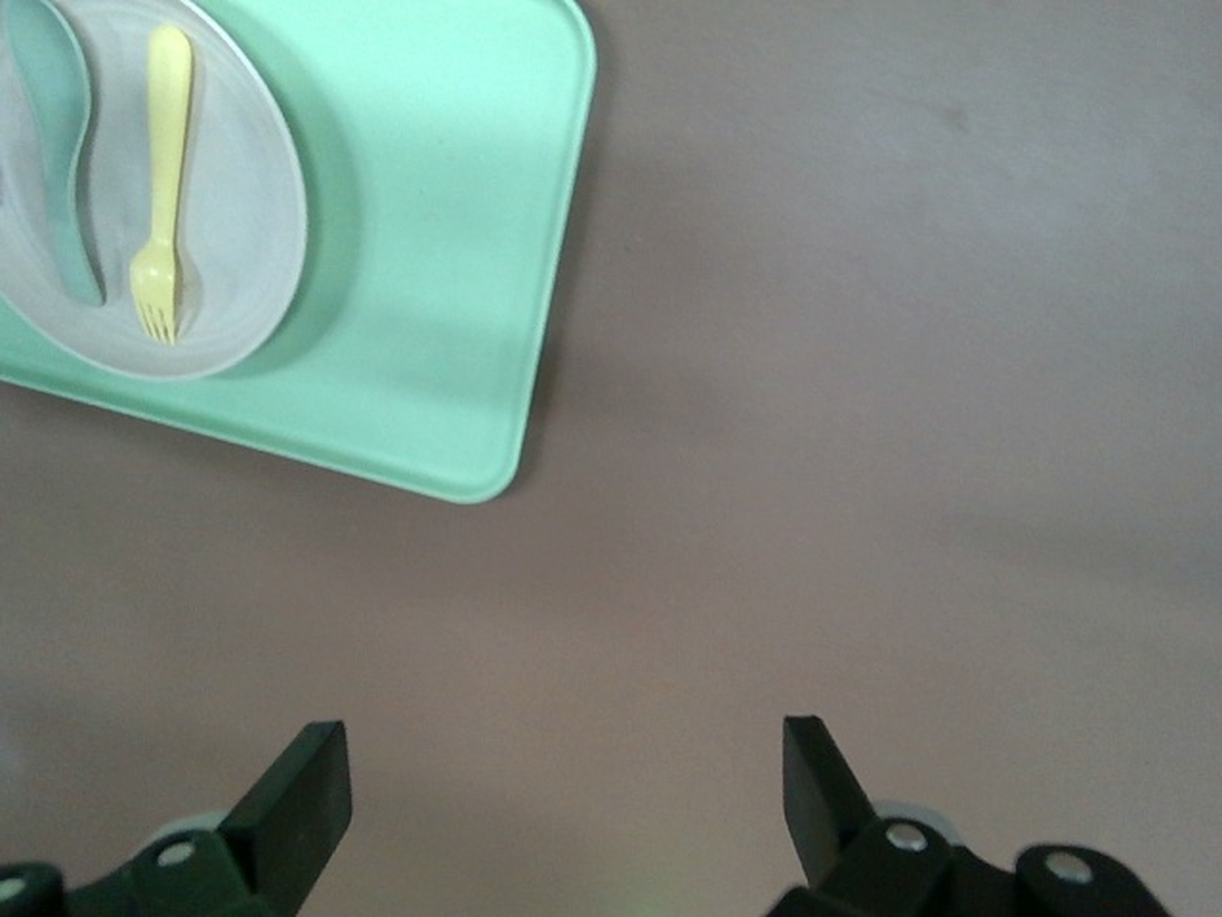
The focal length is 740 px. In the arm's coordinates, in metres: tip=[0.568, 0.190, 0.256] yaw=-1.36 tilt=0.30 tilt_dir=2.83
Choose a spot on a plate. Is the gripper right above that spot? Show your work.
Plate: pixel (247, 230)
Where the gripper would land: (662, 401)
Gap right in the picture ≈ -0.218 m
Gap up in the picture ≈ 0.088 m
Picture right, in the arm's axes = (cos(yaw), sin(yaw)) = (cos(-1.36), sin(-1.36)) = (0.209, -0.978)
Picture up, in the arm's axes = (-sin(yaw), cos(yaw)) = (0.978, 0.209)
Move = gap right × picture right + gap up × picture up = -0.218 × (0.209, -0.978) + 0.088 × (0.978, 0.209) = (0.041, 0.232) m
New position = tip + move = (0.568, 0.190) + (0.041, 0.232) = (0.609, 0.422) m
Length of the move = √(0.041² + 0.232²) = 0.236 m
Lined up (within 0.02 m)? 0.236 ≥ 0.02, so no
